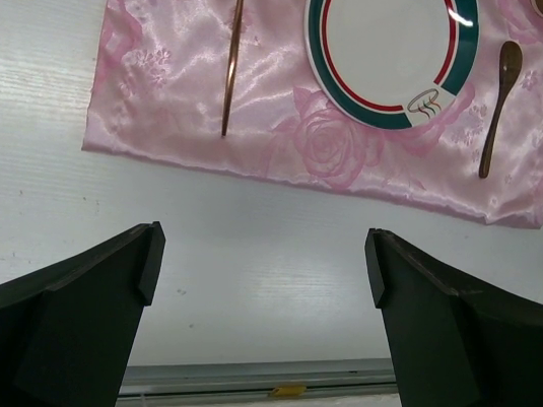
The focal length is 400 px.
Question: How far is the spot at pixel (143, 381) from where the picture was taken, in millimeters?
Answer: 426 millimeters.

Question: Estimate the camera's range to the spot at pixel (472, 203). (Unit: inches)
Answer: 18.7 inches.

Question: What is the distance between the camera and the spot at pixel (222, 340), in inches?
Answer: 17.3 inches.

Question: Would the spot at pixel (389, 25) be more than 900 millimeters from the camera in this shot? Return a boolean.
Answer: False

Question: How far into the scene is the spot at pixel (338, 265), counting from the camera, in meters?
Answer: 0.458 meters.

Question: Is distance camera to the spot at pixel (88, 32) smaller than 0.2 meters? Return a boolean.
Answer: False

